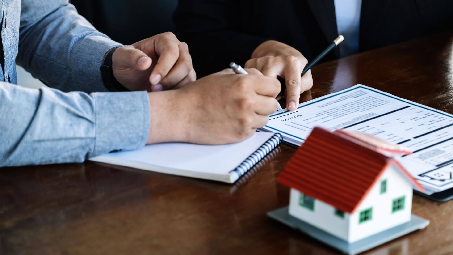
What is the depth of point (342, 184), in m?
1.155
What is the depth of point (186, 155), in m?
1.333
